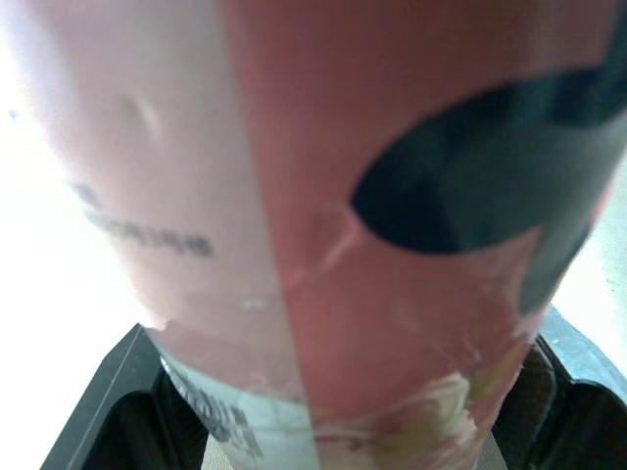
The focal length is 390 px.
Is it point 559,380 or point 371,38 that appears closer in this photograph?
point 371,38

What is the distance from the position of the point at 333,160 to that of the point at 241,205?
0.011 m

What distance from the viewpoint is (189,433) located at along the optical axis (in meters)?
0.067

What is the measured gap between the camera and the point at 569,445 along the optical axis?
60 mm

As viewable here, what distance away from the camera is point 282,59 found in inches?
1.43

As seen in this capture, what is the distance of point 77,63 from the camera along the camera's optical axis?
0.040 m

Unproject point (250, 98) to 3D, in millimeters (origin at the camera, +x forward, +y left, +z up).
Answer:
(38, 6, 14)

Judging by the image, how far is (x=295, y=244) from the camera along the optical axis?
1.77 inches

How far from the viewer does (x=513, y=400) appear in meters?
0.067

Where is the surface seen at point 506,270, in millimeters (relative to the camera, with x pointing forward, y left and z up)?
(53, -26, -5)

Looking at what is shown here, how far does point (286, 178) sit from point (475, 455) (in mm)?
61

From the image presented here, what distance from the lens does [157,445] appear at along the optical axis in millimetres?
63

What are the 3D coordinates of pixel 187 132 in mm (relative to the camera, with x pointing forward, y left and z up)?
(40, 13, 11)

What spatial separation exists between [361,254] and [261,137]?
18 mm

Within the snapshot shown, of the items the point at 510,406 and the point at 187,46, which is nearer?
the point at 187,46

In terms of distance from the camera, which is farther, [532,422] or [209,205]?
[532,422]

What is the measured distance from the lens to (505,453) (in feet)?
0.227

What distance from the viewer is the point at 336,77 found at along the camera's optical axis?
38 millimetres
